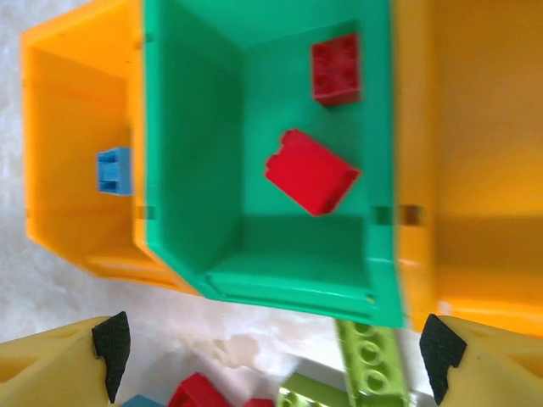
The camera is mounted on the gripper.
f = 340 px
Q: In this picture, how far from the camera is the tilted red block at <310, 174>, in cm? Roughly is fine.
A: around 17 cm
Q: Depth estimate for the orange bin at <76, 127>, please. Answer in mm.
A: around 251 mm
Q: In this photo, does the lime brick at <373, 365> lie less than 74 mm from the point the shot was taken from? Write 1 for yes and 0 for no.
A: 0
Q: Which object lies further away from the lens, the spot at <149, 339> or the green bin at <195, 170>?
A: the spot at <149, 339>
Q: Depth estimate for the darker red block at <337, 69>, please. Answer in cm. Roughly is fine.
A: around 18 cm
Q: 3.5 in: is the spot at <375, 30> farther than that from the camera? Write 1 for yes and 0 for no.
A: 1
